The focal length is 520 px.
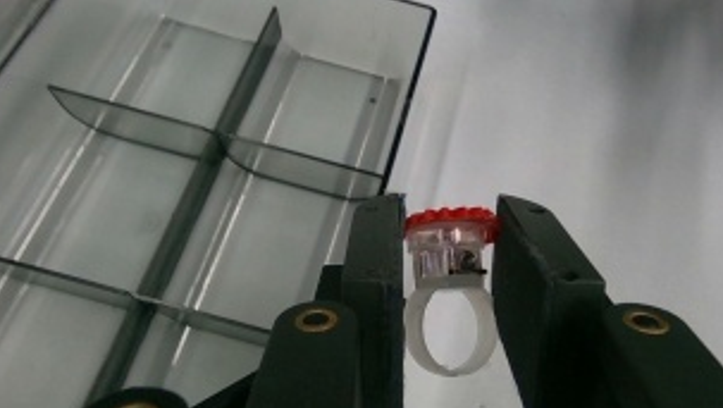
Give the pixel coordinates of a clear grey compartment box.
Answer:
(194, 144)

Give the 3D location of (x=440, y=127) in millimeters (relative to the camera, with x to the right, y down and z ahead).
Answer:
(34, -32, 218)

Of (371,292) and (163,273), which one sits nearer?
(371,292)

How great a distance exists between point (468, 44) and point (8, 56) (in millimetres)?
175

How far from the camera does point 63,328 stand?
0.18 metres

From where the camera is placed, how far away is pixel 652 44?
0.800 ft

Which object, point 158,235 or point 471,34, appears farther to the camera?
point 471,34

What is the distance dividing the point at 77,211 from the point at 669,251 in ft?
0.74

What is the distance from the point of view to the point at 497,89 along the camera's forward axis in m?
0.23

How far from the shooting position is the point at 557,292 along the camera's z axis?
0.07 metres

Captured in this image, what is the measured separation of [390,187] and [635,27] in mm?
155

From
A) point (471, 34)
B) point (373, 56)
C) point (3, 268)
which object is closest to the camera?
point (3, 268)

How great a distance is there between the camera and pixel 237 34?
0.23 meters

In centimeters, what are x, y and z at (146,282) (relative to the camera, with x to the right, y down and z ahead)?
(-7.3, 2.7, 18.3)

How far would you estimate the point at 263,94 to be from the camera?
0.714ft

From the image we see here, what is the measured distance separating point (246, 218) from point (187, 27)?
9.4cm

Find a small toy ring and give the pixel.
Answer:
[447,301]

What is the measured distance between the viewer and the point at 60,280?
17.5 centimetres

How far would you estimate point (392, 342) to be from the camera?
0.251ft
